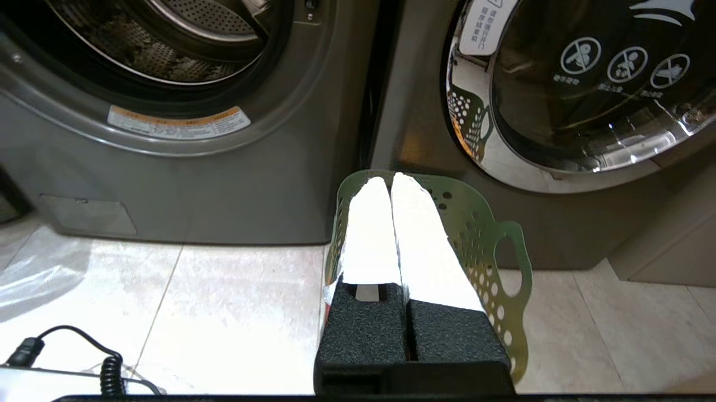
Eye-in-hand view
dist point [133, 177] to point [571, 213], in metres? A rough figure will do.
0.93

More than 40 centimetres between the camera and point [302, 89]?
yep

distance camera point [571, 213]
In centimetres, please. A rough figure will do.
80

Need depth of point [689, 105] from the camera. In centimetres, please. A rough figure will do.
62

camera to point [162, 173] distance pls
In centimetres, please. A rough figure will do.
70

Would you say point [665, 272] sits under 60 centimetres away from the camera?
nope

